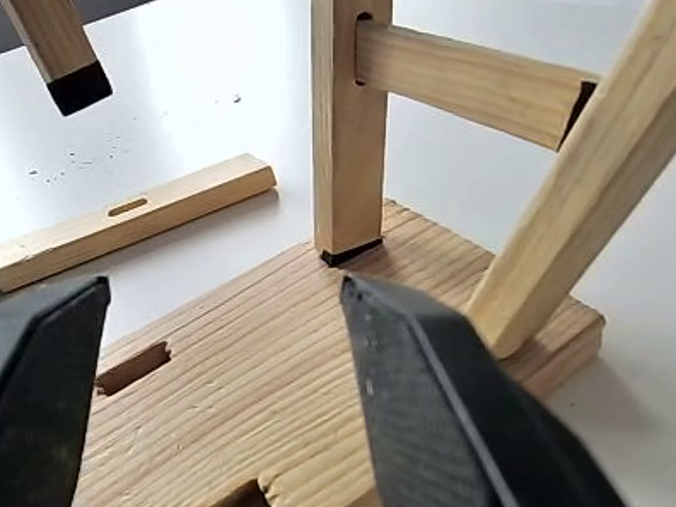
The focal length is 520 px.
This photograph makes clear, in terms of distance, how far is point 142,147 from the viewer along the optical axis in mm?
440

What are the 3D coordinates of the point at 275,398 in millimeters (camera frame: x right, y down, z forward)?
(-26, 61, 216)

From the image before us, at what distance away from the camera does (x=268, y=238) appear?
337mm

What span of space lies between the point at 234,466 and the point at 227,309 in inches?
3.33

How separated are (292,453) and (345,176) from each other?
5.10 inches

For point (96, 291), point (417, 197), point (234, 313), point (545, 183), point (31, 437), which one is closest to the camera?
point (31, 437)

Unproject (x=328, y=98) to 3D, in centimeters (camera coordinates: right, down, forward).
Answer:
(-0.5, -7.1, 23.9)

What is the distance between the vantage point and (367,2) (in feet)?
0.744

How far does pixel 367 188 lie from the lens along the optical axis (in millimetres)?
266

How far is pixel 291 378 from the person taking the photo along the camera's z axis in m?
0.224

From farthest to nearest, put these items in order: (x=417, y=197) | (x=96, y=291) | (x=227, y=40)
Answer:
(x=227, y=40) > (x=417, y=197) > (x=96, y=291)

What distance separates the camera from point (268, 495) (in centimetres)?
18.5

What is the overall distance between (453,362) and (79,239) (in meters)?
0.306

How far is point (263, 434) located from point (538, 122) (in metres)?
0.150

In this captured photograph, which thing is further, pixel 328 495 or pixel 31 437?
pixel 328 495

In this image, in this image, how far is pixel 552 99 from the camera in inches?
7.06

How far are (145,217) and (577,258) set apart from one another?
10.03 inches

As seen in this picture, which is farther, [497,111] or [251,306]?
[251,306]

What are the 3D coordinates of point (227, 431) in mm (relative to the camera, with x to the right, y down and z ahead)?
(-44, 72, 205)

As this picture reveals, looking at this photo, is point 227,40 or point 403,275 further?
point 227,40

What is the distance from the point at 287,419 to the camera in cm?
20.8

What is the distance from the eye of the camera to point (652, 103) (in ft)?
0.491

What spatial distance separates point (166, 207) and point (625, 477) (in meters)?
0.281
